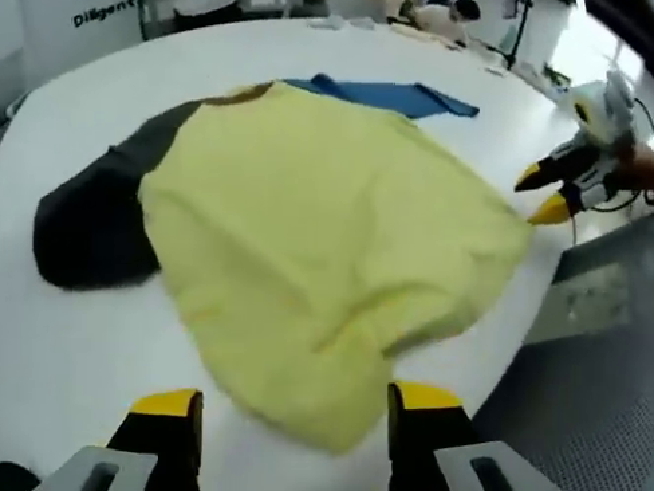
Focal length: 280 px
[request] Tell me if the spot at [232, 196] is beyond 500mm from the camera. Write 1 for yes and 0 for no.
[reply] 0
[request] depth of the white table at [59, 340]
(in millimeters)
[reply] Around 130mm.
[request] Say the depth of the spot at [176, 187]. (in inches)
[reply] That's 8.5in.
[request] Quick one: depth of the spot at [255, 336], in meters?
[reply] Its depth is about 0.168m.
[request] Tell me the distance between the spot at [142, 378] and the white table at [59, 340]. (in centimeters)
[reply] That's roughly 8.2cm.
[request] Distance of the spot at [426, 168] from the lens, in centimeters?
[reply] The spot at [426, 168] sits about 31.0cm away.
